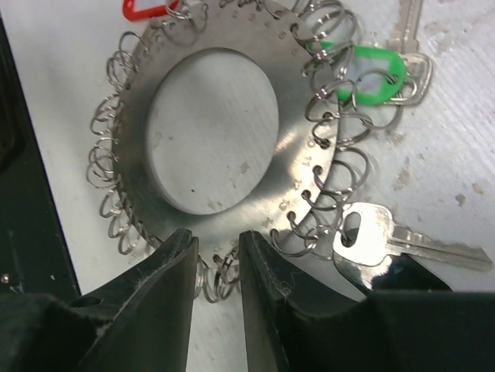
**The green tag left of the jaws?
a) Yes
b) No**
b) No

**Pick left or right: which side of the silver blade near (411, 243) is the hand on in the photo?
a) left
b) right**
a) left

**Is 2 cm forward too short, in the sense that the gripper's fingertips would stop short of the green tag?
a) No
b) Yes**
b) Yes

